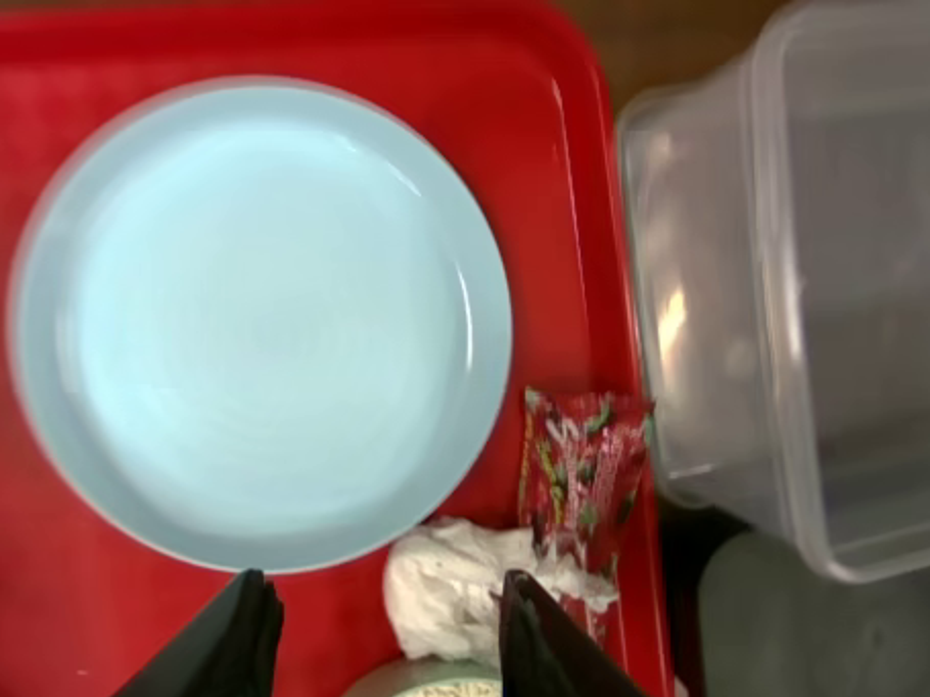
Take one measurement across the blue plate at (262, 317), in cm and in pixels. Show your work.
Real size ≈ 19.2 cm
Opposite edges: (9, 326), (512, 326)
Size in pixels = 512 − 9 = 503 px
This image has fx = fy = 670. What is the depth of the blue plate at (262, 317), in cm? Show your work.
Depth = focal length × real size / size in pixels = 670 × 19.2 / 503 = 25.6 cm
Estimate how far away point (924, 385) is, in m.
0.341
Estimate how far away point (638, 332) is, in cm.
28.8
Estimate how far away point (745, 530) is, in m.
0.312
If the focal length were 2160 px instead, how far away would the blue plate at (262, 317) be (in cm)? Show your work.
Depth = focal length × real size / size in pixels = 2160 × 19.2 / 503 = 82.4 cm
